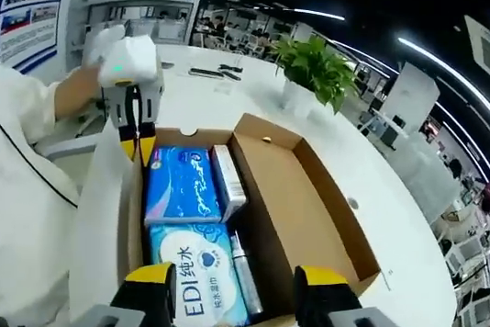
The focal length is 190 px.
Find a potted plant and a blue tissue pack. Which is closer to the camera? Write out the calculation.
Potted plant: at (322, 72), depth: about 54.2 cm
Blue tissue pack: at (182, 190), depth: about 25.3 cm
Comparison: 25.3 < 54.2
Closer: blue tissue pack
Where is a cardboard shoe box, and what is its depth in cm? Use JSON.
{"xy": [296, 220], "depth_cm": 24.6}
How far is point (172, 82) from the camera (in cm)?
65.0
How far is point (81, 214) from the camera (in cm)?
24.0
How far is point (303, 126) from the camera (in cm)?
66.3
